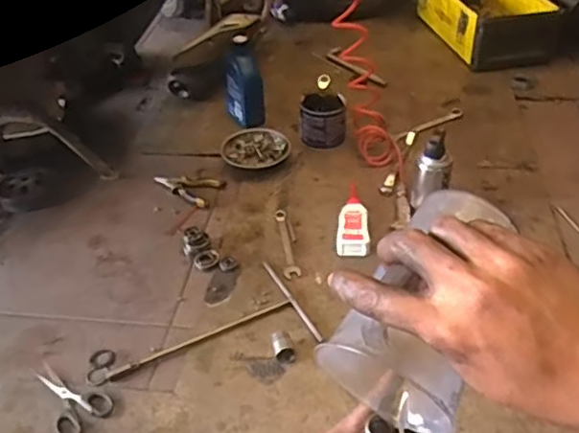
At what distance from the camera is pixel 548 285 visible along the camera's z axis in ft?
0.95

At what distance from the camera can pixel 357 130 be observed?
1452 mm

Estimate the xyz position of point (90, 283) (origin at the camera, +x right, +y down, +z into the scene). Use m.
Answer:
(-0.356, 0.119, 1.096)

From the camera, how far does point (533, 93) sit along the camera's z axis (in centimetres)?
169.0

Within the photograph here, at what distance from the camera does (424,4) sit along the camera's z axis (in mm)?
2158

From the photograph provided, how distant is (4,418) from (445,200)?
0.76 metres

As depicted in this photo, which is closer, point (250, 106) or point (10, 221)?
point (10, 221)

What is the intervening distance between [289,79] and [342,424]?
146.2cm

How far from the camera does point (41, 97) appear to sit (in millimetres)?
1192

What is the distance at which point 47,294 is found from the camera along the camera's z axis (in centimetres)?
108.0

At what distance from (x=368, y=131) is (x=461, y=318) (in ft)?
3.72

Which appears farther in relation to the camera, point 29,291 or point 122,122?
point 122,122

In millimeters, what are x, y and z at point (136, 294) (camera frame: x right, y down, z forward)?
(-268, 137, 1072)

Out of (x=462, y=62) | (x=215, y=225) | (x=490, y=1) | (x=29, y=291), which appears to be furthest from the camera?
(x=490, y=1)

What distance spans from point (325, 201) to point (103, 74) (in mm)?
887

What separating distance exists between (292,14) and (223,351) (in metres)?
1.54

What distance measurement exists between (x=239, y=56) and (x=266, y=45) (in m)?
0.52

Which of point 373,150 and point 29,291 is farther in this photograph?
point 373,150

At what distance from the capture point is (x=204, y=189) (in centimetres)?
131.1

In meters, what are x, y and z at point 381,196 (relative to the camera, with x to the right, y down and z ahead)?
(0.191, -0.041, 1.279)

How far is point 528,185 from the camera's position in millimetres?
1304

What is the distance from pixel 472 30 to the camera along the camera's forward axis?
1.79 metres

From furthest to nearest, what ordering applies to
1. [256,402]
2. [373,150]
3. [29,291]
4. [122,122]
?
[122,122] → [373,150] → [29,291] → [256,402]
